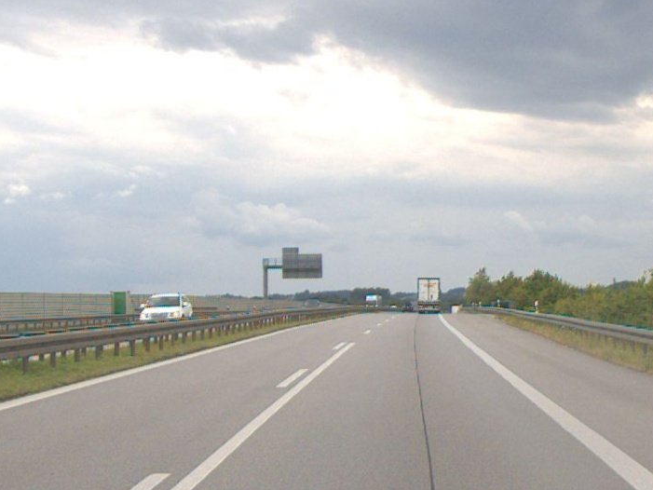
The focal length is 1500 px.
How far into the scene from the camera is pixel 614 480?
1237 cm

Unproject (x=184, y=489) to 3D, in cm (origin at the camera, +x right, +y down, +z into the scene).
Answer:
(-110, 182, 1177)

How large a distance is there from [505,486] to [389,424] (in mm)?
5892

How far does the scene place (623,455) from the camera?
14235 mm

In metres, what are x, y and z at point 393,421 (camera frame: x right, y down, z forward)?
(0.81, 2.02, 17.97)

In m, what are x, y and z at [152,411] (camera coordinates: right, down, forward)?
(-2.22, 2.03, 19.37)

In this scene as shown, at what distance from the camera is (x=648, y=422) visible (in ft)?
59.3

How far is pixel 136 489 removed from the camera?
1170cm

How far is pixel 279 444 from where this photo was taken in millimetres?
15086

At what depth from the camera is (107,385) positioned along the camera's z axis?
81.5 ft

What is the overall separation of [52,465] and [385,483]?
3.10 meters

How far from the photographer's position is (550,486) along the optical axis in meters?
12.0

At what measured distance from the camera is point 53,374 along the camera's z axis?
2637 centimetres

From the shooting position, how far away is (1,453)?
14440 mm

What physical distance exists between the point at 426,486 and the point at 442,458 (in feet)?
7.00
